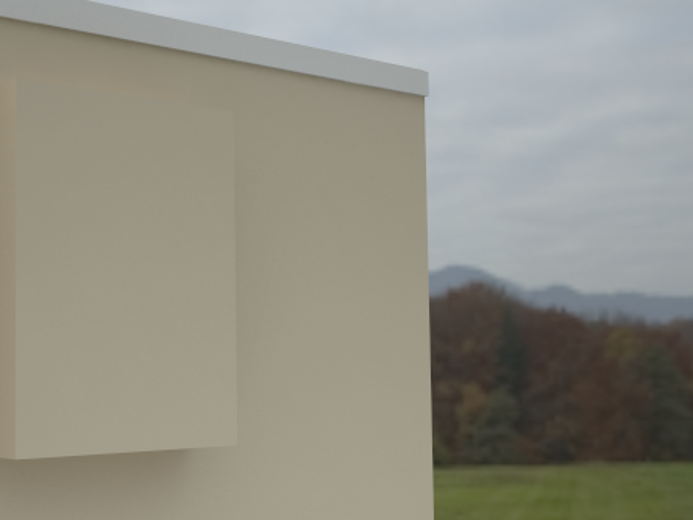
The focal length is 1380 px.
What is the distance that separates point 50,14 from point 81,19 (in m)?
0.15

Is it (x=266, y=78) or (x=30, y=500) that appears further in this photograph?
(x=266, y=78)

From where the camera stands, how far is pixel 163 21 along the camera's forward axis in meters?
5.73

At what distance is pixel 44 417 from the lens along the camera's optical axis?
487cm

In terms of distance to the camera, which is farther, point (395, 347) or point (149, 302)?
point (395, 347)

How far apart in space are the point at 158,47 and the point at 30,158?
1.04 meters

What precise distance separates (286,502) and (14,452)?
5.41 feet

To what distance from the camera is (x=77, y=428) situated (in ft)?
16.3

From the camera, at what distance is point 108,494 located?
5397 millimetres

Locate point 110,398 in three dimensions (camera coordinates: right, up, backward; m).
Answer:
(-0.88, -0.52, -5.09)

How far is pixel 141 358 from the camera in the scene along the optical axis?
5.21 meters

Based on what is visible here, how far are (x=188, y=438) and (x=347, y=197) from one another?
164 cm

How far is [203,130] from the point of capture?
5.51 meters

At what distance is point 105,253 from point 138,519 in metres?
1.13

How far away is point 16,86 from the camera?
487 centimetres

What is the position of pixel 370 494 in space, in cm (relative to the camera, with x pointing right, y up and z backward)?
(11, -109, -651)

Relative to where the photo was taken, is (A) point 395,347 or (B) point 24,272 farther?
(A) point 395,347

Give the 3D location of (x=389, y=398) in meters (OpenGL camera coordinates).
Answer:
(0.20, -0.66, -6.64)

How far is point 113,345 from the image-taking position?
5115 mm

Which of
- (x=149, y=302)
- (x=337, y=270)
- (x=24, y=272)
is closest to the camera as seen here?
(x=24, y=272)

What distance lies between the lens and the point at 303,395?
6.22 meters

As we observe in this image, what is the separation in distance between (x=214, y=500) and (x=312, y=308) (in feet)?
3.35

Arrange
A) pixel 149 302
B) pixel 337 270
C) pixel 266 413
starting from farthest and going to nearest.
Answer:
pixel 337 270, pixel 266 413, pixel 149 302
